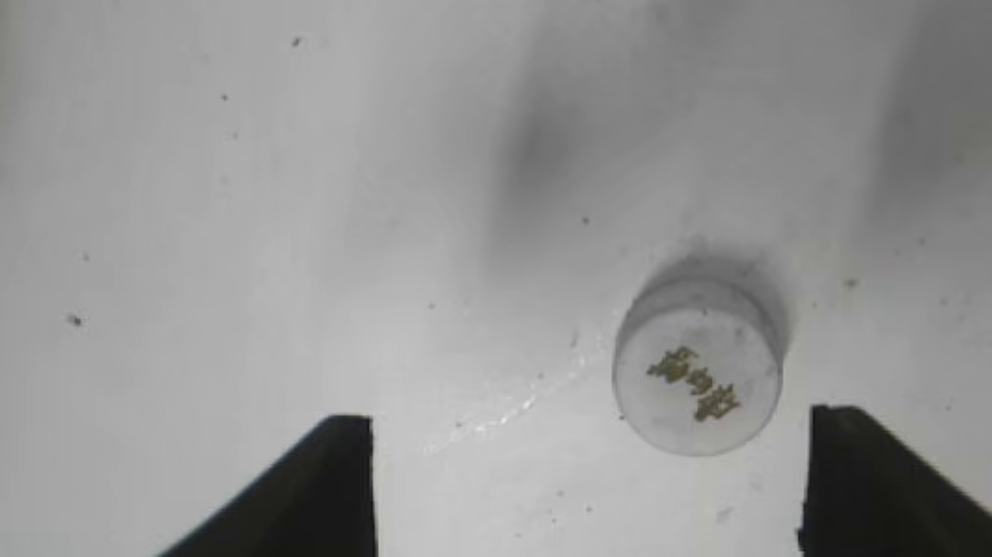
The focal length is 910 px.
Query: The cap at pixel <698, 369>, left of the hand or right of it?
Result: It's right for the cap at pixel <698, 369>.
